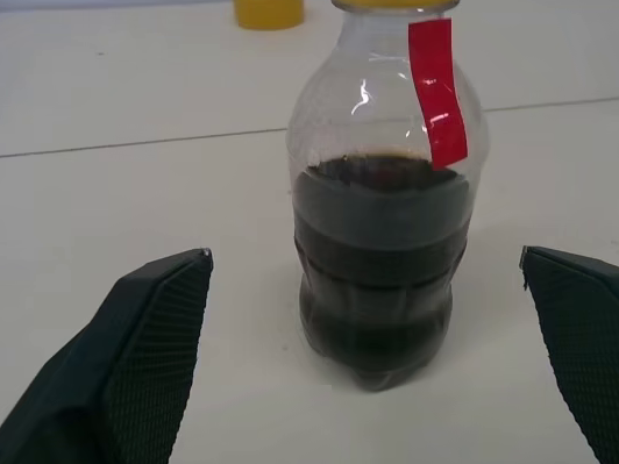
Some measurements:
Question: Quick one: depth of pixel x=173, y=420? Tell me briefly.
Answer: Looks like 0.078 meters.

Question: Tell me the distance from the camera to the dark drink at x=381, y=270. Tell me briefly.
Answer: I'd say 0.144 meters.

Question: For this photo, is pixel x=419, y=112 or pixel x=367, y=309 closer to the camera? Tell me briefly.
Answer: Pixel x=419, y=112 is closest.

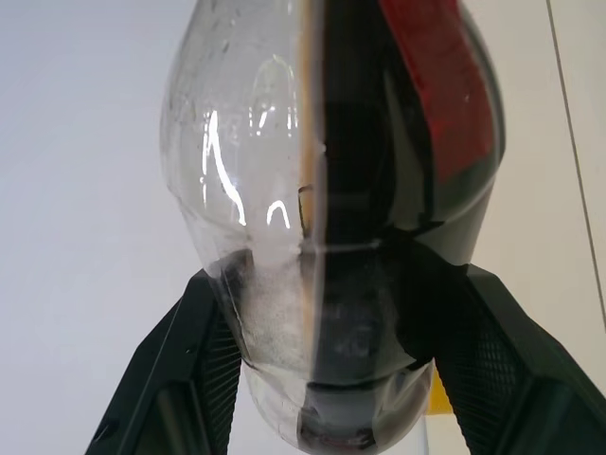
Question: Quick one: depth of pixel x=340, y=427? Tell me briefly.
Answer: Looks like 0.084 meters.

Question: Tell me the distance from the camera to pixel x=224, y=311. Tell me briefly.
Answer: I'd say 0.075 meters.

Question: For this photo, is pixel x=282, y=339 or pixel x=579, y=232 closer to the camera? Tell me briefly.
Answer: Pixel x=282, y=339 is closest.

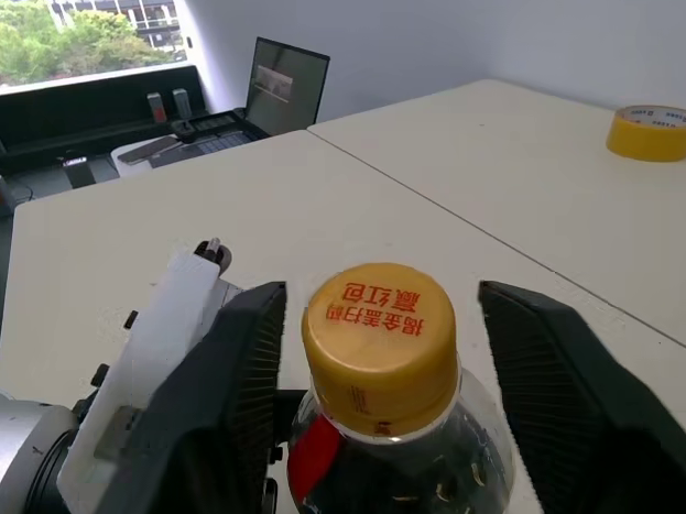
Question: Quick one: depth of the bottle at x=382, y=398? Tell me briefly.
Answer: Looks like 0.077 meters.

Question: Tell me the distance from the camera to pixel x=624, y=122. Tell me briefly.
Answer: I'd say 0.505 meters.

Question: For this photo, is the yellow-orange cap at x=379, y=340 or pixel x=181, y=315 closer to the camera? Tell me briefly.
Answer: The yellow-orange cap at x=379, y=340 is closest.

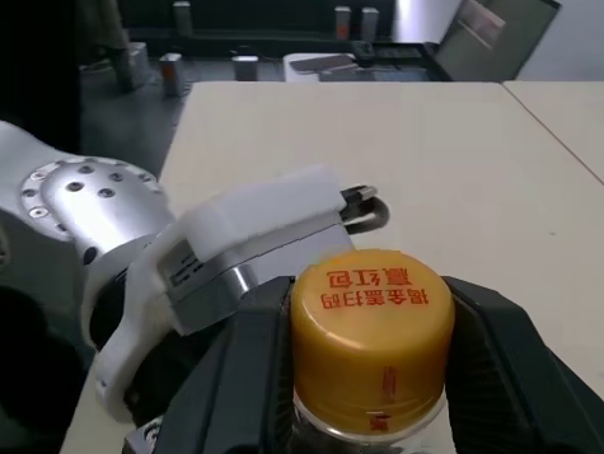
Question: Quick one: depth of pixel x=54, y=224? Tell me briefly.
Answer: Looks like 0.212 meters.

Question: Tell me the distance from the camera to the yellow-orange cap at x=370, y=322. Tell me briefly.
Answer: I'd say 0.080 meters.

Question: For this photo, is pixel x=544, y=178 or pixel x=571, y=385 closer to the camera? Tell me briefly.
Answer: Pixel x=571, y=385 is closest.

